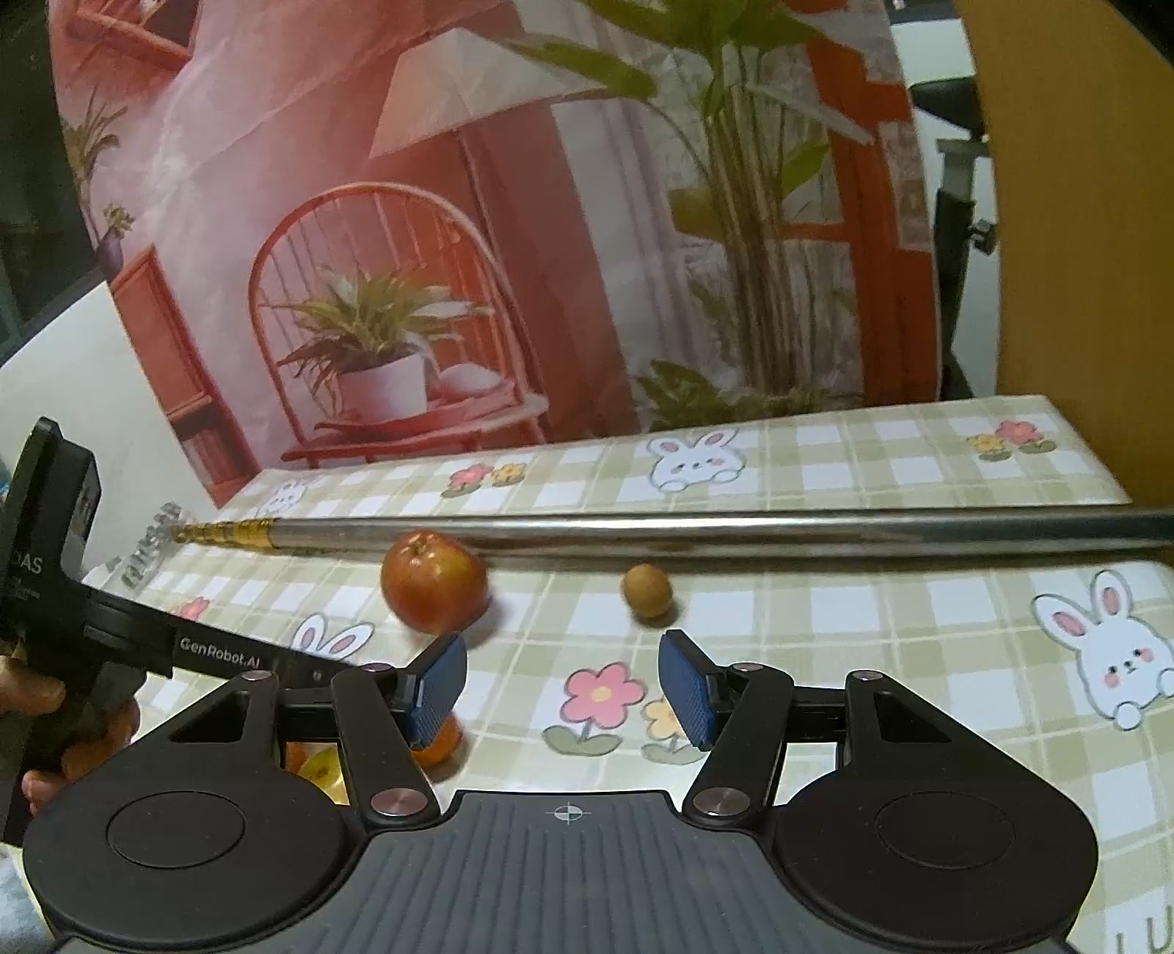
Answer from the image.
Across, is the red apple located at <434, 584> bigger than 5 inches? (Y/N)
N
